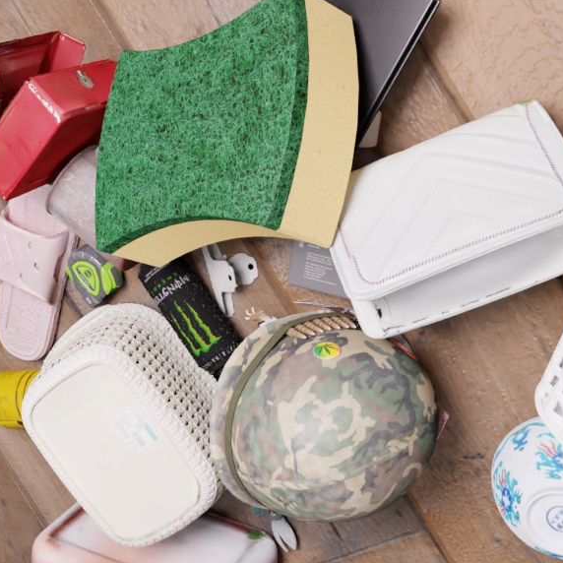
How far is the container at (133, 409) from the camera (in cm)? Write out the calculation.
Edge pixels: (60, 337), (206, 511)
Real span ≈ 23.9 cm
Span in pixels = √((206 − 60)² + (511 − 337)²) = 227 px
Focal length ≈ 900 px
Distance = focal length × real span ÷ span in pixels = 900 × 23.9 ÷ 227 = 94.8 cm
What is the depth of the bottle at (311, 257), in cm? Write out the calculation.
Edge pixels: (379, 111), (341, 298)
Real span ≈ 17.7 cm
Span in pixels = √((379 − 341)² + (298 − 111)²) = 191 px
Distance = focal length × real span ÷ span in pixels = 900 × 17.7 ÷ 191 = 83.4 cm
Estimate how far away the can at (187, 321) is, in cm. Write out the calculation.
Edge pixels: (142, 264), (219, 373)
Real span ≈ 14.1 cm
Span in pixels = √((219 − 142)² + (373 − 264)²) = 133 px
Distance = focal length × real span ÷ span in pixels = 900 × 14.1 ÷ 133 = 95.4 cm
